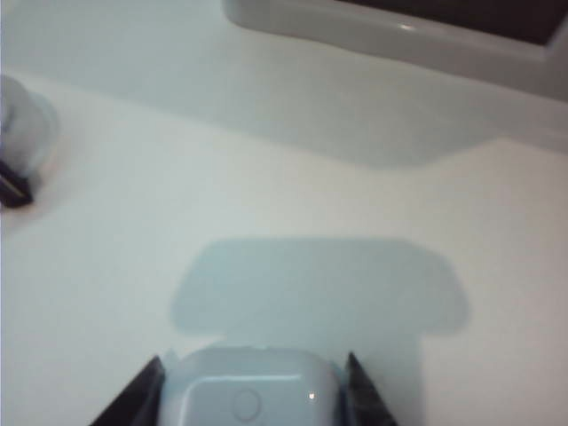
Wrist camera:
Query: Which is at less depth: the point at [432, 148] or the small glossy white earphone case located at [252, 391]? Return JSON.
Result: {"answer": "small glossy white earphone case located at [252, 391]"}
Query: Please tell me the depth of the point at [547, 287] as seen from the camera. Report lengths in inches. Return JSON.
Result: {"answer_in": 4.4}
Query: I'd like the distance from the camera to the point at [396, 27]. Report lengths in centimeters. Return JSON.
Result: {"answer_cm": 15.4}
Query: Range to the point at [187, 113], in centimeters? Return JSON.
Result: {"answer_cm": 14.1}
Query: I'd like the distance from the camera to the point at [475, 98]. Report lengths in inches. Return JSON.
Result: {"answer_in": 5.6}
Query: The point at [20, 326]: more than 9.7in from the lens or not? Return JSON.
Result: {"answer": false}
